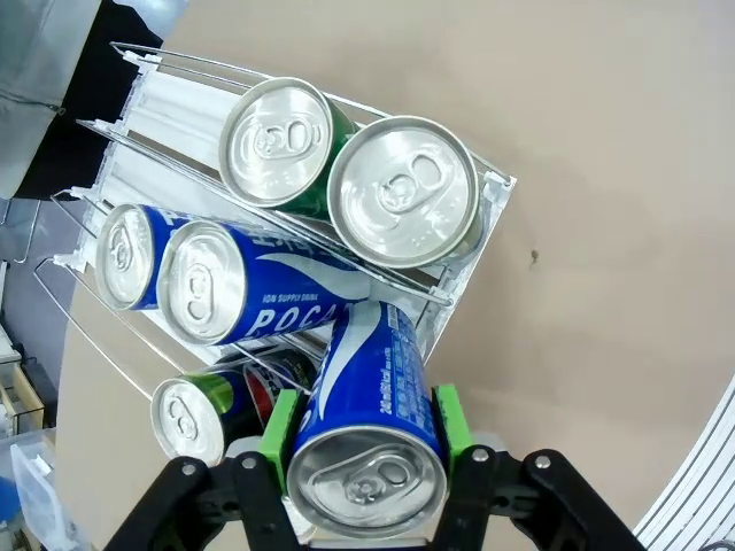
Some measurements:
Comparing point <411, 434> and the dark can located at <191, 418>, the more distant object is the dark can located at <191, 418>.
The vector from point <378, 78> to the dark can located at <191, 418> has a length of 25.7 cm.
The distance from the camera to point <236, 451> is 10.9 cm.
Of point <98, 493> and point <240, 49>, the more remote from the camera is point <98, 493>.
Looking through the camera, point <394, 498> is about 11.7 cm away.
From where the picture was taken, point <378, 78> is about 28.1 cm away.
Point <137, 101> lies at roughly 34.5 cm from the camera.
